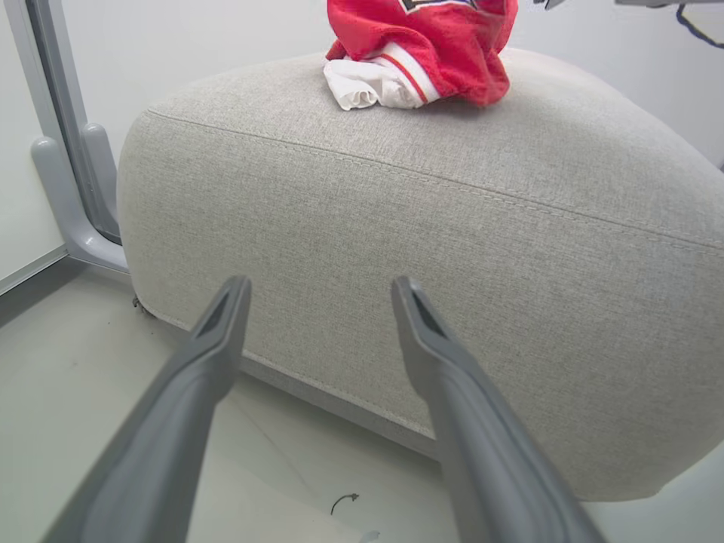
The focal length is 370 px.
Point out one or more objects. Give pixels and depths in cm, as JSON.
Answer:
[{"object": "jersey", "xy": [445, 38], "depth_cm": 26.5}, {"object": "seat", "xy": [454, 248], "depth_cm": 24.4}]

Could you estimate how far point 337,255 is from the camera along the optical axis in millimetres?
270

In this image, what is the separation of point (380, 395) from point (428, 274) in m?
0.134

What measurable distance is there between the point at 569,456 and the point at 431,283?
169mm

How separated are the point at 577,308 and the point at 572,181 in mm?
80

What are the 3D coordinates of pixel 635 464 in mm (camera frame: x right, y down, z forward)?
(196, 139, 274)

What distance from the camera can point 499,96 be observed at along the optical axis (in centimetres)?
29.3

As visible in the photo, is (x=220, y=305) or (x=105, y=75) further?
(x=105, y=75)

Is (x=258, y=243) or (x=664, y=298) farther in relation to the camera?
(x=258, y=243)

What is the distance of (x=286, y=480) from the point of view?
39.8 centimetres

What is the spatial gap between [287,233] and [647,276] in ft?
0.756

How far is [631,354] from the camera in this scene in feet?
0.761

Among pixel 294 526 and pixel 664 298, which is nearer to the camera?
pixel 664 298

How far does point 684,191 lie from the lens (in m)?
0.241

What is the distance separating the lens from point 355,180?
25.6 centimetres

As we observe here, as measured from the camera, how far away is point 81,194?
0.545 m

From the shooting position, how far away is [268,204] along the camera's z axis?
275 millimetres

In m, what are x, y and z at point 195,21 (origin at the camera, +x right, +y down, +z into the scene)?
(-0.312, -0.474, 0.649)
